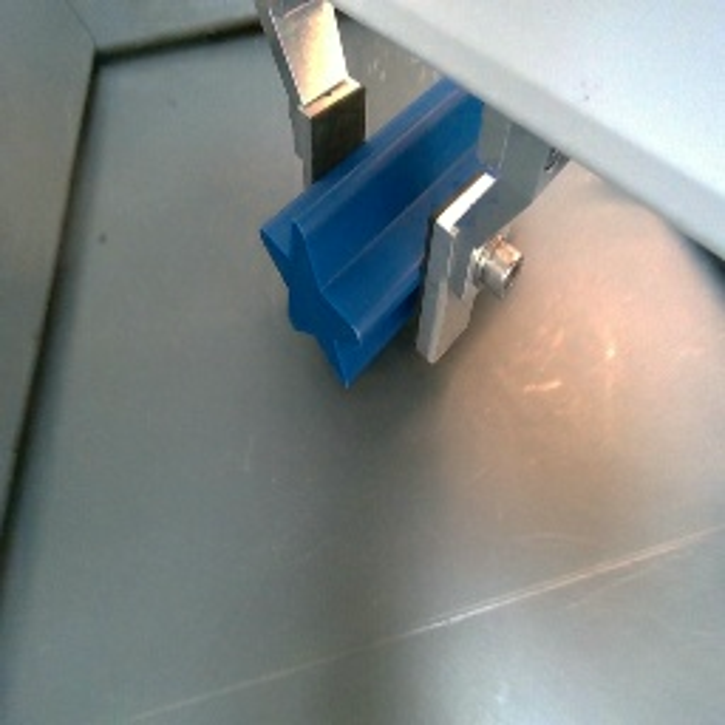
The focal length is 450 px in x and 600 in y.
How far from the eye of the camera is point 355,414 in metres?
0.147

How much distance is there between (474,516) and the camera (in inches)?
5.15

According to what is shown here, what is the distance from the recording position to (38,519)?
0.445 feet

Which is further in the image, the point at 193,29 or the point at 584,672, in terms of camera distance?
the point at 193,29

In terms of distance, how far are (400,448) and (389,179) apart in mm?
65

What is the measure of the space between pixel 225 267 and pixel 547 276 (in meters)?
0.127

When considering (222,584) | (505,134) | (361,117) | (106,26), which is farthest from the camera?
(106,26)

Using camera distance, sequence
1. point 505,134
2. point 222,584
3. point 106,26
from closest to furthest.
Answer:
point 505,134 → point 222,584 → point 106,26

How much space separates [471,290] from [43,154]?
18.6 centimetres

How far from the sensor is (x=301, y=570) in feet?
0.414

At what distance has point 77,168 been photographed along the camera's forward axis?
0.211 metres

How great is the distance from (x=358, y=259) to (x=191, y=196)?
0.098 meters

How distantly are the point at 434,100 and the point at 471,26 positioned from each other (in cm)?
9.3

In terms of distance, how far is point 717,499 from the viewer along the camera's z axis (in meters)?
0.130

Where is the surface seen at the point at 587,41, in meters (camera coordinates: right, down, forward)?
(0.033, -0.034, 0.061)

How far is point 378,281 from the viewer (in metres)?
0.133

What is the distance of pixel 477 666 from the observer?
0.374 feet

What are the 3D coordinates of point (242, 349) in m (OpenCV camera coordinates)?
(-0.040, -0.004, 0.160)

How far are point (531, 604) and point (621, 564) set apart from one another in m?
0.028

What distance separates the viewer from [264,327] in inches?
6.46

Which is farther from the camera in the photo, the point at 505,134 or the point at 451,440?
the point at 451,440

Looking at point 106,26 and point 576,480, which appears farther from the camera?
point 106,26

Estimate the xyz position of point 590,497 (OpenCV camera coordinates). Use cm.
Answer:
(7.1, 3.0, 13.2)
